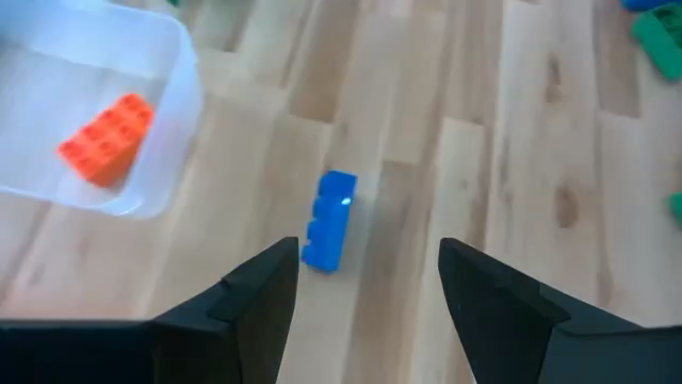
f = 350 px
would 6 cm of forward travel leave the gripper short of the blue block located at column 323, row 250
Yes.
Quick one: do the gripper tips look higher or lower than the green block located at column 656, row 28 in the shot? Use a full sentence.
The gripper tips are lower in the shot.
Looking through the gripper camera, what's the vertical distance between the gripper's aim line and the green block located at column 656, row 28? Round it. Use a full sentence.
To bring the jaws onto the green block located at column 656, row 28 vertically in the wrist view, the gripper should travel 9 cm up.
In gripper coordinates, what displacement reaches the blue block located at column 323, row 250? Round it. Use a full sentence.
You'd move 2 cm to the left, 5 cm down and 10 cm forward.
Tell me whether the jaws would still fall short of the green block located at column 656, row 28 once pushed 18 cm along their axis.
Yes.
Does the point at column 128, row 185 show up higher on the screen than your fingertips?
Yes.
